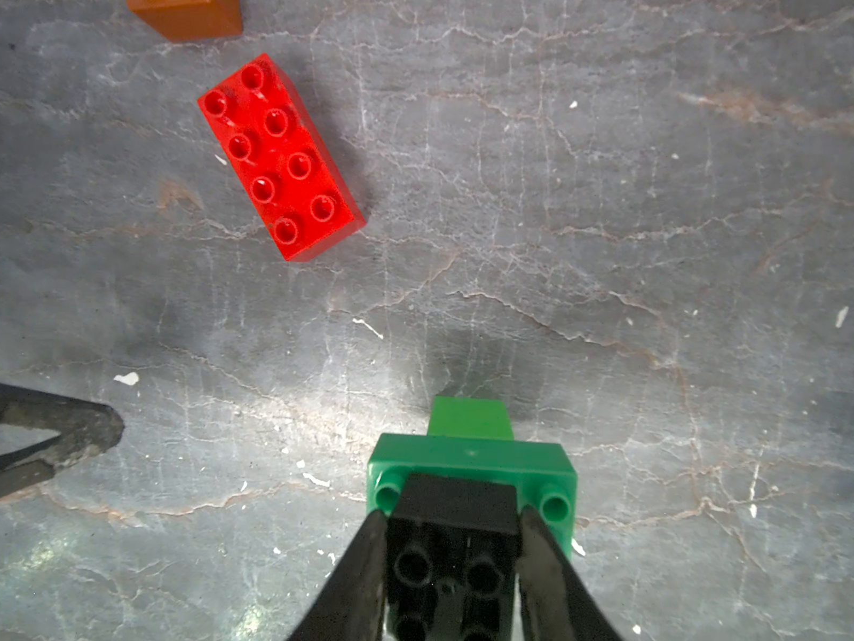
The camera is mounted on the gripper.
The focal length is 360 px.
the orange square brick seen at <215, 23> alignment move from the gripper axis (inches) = left 3.7, then up 4.8
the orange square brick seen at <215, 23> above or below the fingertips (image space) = above
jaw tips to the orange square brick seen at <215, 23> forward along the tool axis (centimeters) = 11.0
